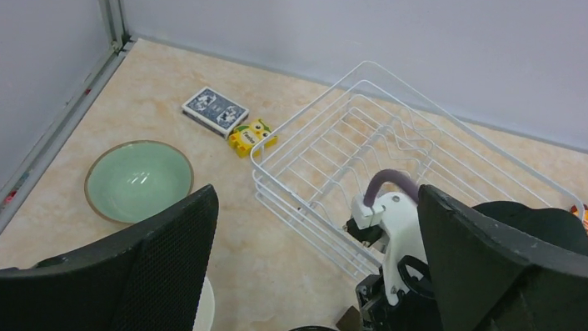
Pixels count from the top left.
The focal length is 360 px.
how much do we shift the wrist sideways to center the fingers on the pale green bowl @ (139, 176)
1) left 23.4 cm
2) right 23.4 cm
1)
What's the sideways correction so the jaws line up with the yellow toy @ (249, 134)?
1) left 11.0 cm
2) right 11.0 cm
1)
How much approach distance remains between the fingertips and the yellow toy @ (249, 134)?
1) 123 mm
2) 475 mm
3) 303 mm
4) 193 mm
3)
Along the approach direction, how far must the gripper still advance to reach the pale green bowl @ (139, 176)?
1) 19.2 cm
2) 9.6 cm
1)
